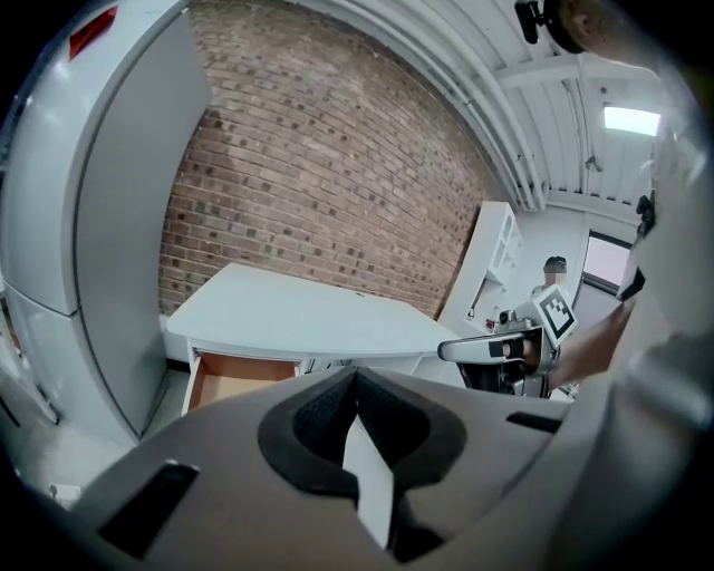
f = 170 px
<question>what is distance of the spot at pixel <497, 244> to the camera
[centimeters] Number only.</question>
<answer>128.8</answer>
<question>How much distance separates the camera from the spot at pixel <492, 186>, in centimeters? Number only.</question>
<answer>156.3</answer>
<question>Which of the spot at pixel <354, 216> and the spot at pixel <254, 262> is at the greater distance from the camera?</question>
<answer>spot at pixel <354, 216></answer>
